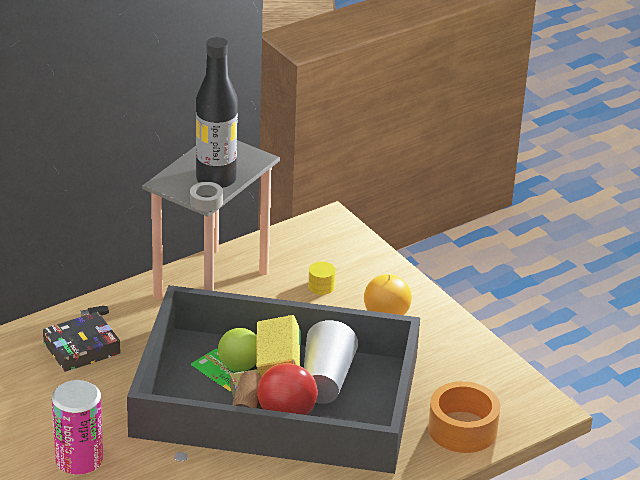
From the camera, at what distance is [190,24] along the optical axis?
3145mm

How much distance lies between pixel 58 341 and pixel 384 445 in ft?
1.729

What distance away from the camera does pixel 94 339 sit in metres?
2.829

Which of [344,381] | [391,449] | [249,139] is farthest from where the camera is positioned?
[249,139]

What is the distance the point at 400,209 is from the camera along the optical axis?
424.0 cm

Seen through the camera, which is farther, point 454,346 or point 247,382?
point 454,346

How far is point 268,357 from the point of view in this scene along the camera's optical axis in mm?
2742

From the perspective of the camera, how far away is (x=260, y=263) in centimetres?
300.7

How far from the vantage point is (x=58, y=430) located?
2594 millimetres

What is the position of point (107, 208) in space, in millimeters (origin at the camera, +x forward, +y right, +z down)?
(3248, -360, -53)

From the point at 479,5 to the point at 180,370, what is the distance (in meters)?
1.514

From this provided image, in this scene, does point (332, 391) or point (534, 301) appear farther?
point (534, 301)

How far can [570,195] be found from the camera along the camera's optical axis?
4.512 meters

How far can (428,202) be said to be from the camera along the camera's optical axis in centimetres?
428.4

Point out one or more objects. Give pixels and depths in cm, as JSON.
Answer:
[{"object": "cylinder", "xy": [321, 278], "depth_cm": 296.4}]

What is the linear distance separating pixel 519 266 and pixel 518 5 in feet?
1.921

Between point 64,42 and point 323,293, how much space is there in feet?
1.862

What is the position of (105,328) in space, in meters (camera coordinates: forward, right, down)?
(2.851, -0.319, 0.132)
